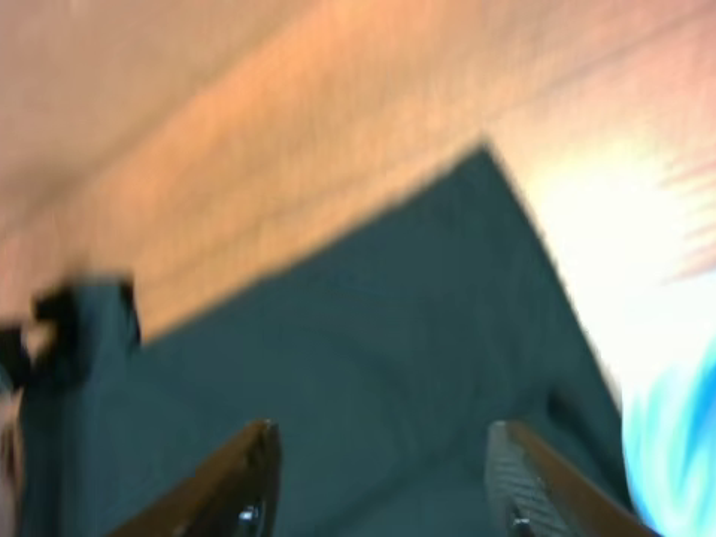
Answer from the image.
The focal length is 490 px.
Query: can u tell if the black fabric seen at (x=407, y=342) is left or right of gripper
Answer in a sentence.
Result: Relative to my fingers, the black fabric seen at (x=407, y=342) is on my right.
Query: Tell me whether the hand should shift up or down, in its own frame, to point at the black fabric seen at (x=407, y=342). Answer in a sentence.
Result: For pointing at the black fabric seen at (x=407, y=342), the required vertical shift in the gripper's frame is down.
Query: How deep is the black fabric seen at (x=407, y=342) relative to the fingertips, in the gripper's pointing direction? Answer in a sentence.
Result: In the pointing direction, the distance still to close between the jaws and the black fabric seen at (x=407, y=342) is 20.7 centimetres.
